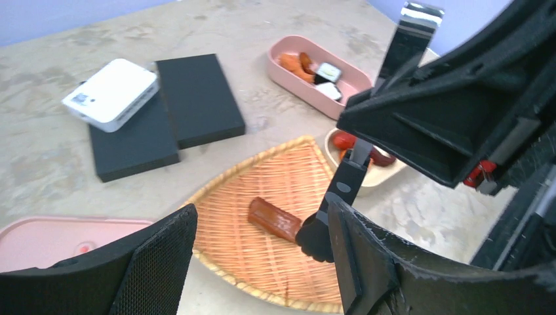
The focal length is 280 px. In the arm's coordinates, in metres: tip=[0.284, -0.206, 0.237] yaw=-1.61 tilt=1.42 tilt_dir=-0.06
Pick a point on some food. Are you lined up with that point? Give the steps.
Food: at (275, 221)
Spot straight below the gripper: (247, 277)
Error right in the image: about 0.030 m
Error up in the image: about 0.068 m
Image right, in the arm's axes = (cos(yaw), sin(yaw)) = (cos(-1.61), sin(-1.61)) = (-0.039, -0.999)
Image up, in the arm's axes = (-sin(yaw), cos(yaw)) = (0.999, -0.039)
Move = error right * image right + error up * image up = 0.030 * (-0.039, -0.999) + 0.068 * (0.999, -0.039) = (0.067, -0.033) m
New position = tip + move = (0.284, -0.206) + (0.067, -0.033) = (0.351, -0.239) m
Length of the move = sqrt(0.067^2 + (-0.033)^2) = 0.075 m
Lined up (within 0.02 m)? 0.075 >= 0.02, so no
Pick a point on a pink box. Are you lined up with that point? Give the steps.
Pink box: at (354, 82)
Spot straight below the gripper: (247, 277)
Error right in the image: about 0.173 m
Error up in the image: about 0.342 m
Image right, in the arm's axes = (cos(yaw), sin(yaw)) = (cos(-1.61), sin(-1.61)) = (-0.039, -0.999)
Image up, in the arm's axes = (-sin(yaw), cos(yaw)) = (0.999, -0.039)
Move = error right * image right + error up * image up = 0.173 * (-0.039, -0.999) + 0.342 * (0.999, -0.039) = (0.335, -0.186) m
New position = tip + move = (0.284, -0.206) + (0.335, -0.186) = (0.619, -0.392) m
Length of the move = sqrt(0.335^2 + (-0.186)^2) = 0.383 m
Lined up (within 0.02 m)? 0.383 >= 0.02, so no
